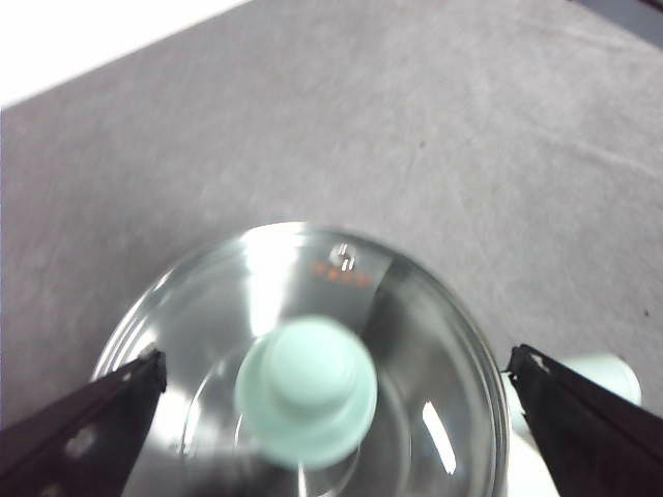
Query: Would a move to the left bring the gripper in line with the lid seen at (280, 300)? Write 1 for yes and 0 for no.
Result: 1
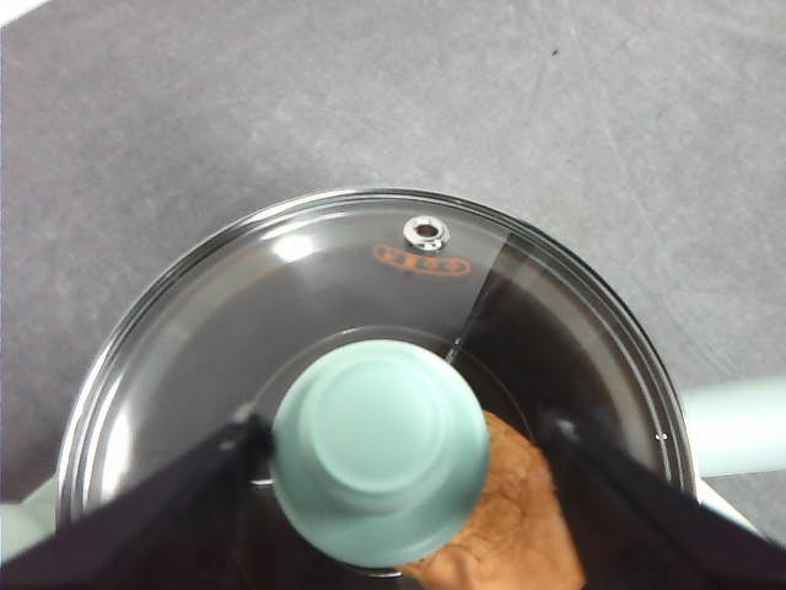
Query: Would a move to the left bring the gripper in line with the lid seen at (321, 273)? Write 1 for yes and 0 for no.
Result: 1
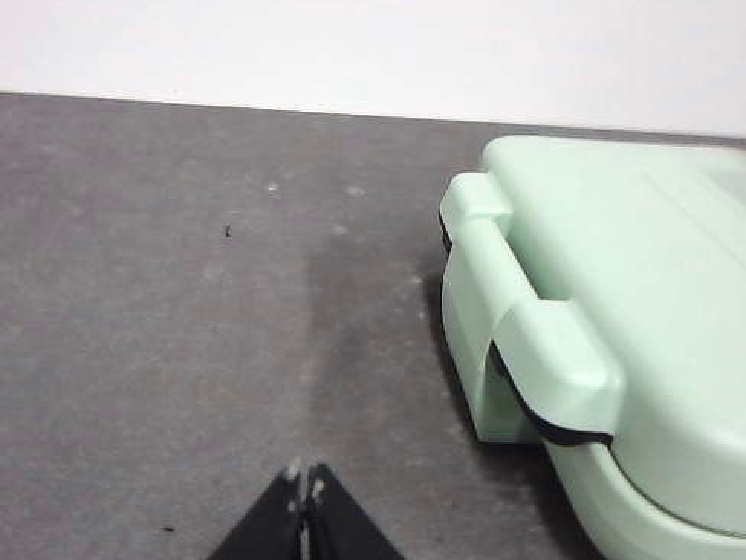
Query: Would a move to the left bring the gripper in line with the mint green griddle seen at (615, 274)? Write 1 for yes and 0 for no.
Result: 0
